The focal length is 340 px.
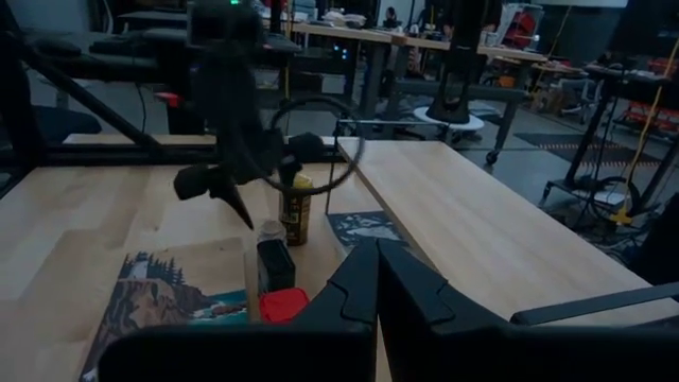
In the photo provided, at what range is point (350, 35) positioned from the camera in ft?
7.849

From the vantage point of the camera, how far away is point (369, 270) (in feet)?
0.263

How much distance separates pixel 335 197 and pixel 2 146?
0.623 m

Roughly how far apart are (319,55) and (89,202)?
2.695m

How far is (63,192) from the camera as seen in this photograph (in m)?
0.590

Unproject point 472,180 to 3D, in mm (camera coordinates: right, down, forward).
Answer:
(181, -16, 482)

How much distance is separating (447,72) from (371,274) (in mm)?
2020

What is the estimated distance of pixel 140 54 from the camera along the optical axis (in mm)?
1027

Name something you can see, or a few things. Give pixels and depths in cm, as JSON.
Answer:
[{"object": "yellow-capped jar", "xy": [295, 210], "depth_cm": 51.3}]

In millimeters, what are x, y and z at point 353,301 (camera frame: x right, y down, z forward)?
(2, 21, 66)

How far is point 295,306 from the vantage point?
0.329 meters

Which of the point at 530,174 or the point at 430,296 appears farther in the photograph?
the point at 530,174

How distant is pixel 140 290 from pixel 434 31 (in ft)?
9.796

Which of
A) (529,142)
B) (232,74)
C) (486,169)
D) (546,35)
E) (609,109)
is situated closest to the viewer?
(232,74)

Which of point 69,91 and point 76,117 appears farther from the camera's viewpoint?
point 76,117

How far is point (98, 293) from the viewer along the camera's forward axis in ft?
1.352

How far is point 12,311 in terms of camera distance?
376 millimetres

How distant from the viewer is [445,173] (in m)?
0.494
